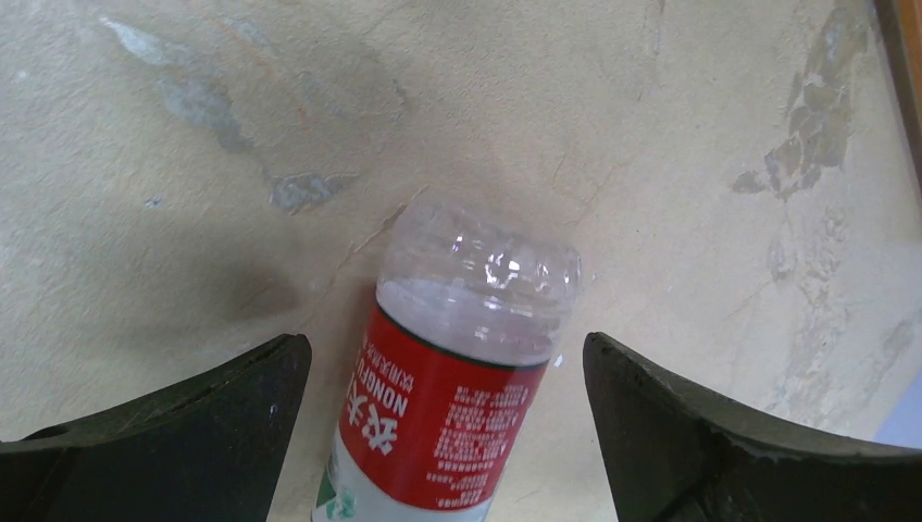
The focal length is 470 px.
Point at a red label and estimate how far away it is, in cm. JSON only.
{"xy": [436, 402], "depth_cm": 14.1}
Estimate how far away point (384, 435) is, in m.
0.146
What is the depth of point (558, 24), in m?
0.175
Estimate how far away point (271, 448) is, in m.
0.119
